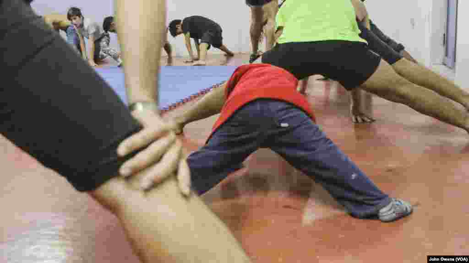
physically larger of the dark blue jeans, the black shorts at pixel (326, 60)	dark blue jeans
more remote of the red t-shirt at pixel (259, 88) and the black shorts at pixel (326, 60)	black shorts
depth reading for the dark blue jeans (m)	3.0
